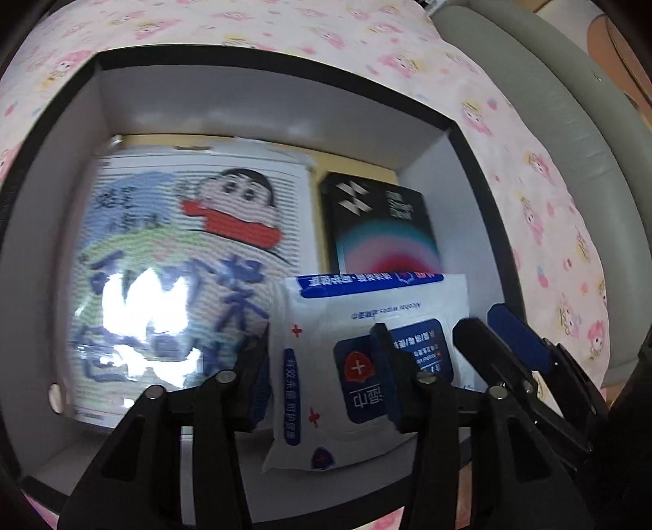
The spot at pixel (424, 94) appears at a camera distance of 13 inches.
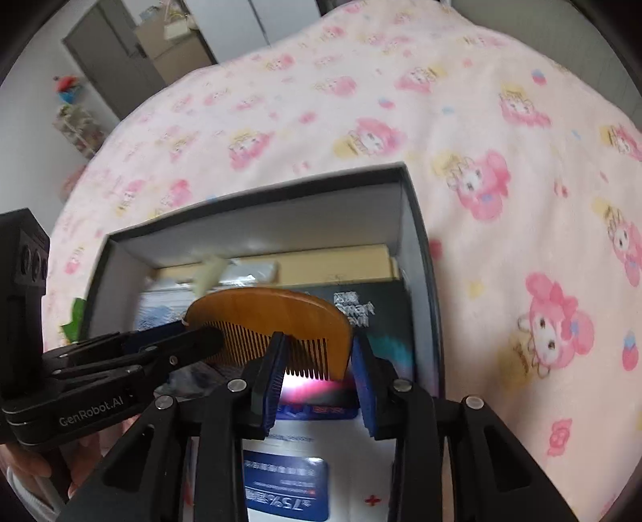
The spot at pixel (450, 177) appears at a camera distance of 8 inches.
